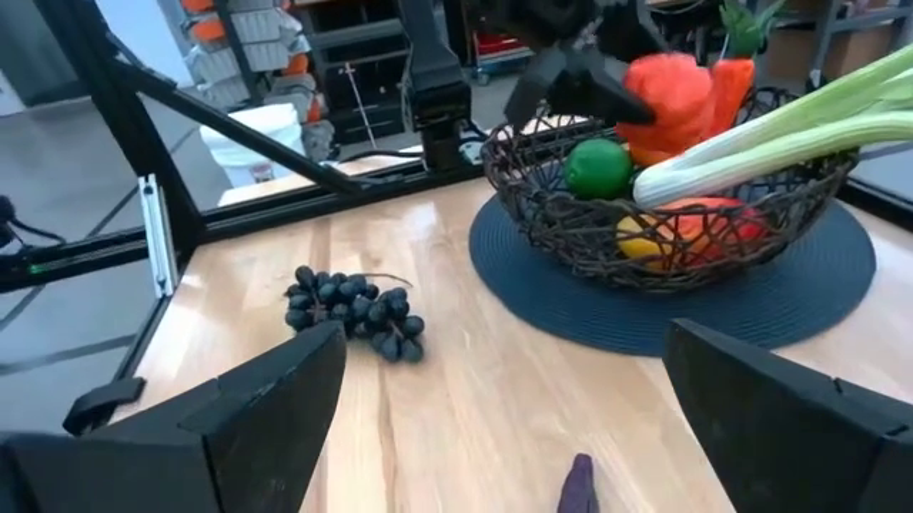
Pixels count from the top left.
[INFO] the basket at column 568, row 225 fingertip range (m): 0.259
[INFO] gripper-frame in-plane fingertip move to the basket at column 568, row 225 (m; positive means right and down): 0.074, 0.045
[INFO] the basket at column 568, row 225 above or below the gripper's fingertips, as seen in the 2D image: above
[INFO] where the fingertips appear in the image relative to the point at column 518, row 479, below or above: above
